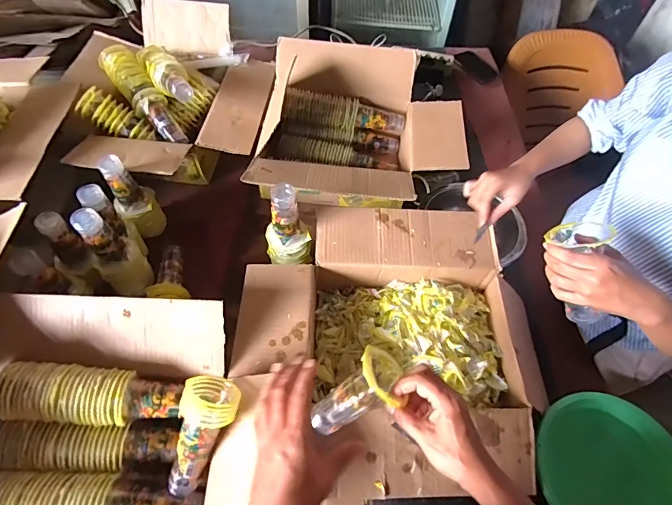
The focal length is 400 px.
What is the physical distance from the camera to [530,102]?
144.0cm

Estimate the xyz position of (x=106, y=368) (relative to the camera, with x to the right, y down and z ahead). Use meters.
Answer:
(-0.334, 0.168, 0.587)

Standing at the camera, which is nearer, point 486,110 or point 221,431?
point 221,431

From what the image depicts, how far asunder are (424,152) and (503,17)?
3.411 ft

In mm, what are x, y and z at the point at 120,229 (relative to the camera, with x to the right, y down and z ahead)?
(-412, -44, 769)

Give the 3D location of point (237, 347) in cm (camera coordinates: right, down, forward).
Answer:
(-15.6, 15.0, 64.0)

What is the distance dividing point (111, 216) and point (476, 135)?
2.981 feet

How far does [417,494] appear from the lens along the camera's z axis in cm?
56.6

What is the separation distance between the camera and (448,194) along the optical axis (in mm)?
917

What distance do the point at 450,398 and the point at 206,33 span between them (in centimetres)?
100.9

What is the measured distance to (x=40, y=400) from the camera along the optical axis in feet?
1.753

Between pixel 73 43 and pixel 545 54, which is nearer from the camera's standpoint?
pixel 73 43

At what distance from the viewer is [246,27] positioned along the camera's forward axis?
138.9cm

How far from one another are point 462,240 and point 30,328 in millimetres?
719

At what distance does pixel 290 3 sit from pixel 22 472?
4.525 feet

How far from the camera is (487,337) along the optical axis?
2.386 ft

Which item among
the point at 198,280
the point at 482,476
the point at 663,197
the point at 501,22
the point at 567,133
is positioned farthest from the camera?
the point at 501,22

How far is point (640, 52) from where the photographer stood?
1.887 m

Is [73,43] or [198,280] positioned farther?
[73,43]

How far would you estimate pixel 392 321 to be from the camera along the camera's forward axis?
72.5cm

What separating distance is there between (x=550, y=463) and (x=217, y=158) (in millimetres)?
903

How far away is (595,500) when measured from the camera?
62.9 centimetres

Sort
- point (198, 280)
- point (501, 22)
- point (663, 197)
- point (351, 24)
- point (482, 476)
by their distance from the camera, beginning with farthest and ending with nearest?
point (501, 22)
point (351, 24)
point (198, 280)
point (663, 197)
point (482, 476)
